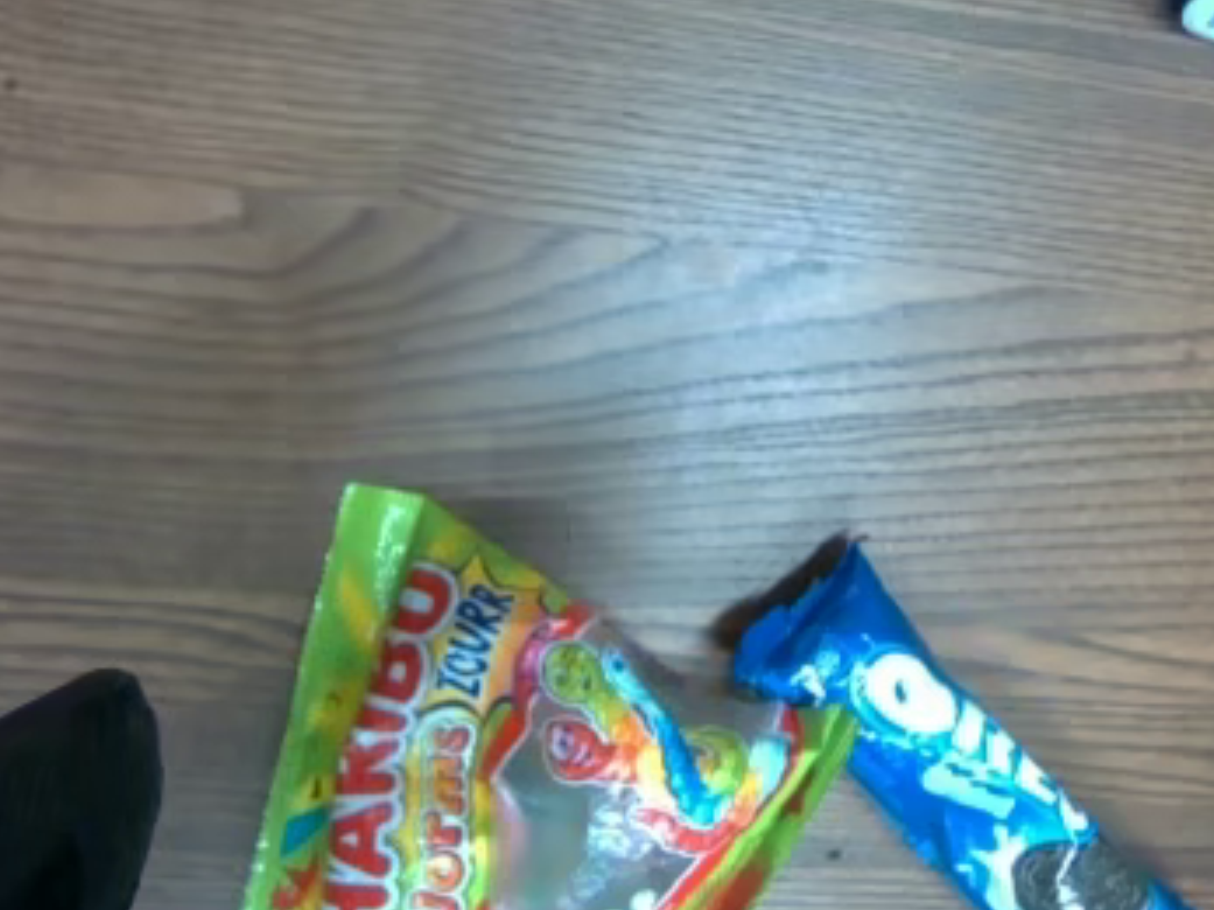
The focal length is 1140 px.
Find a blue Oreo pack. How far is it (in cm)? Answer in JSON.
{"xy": [995, 824], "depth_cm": 35.1}
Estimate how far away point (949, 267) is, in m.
0.39
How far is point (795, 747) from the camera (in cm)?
33.8
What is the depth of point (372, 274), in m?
0.36
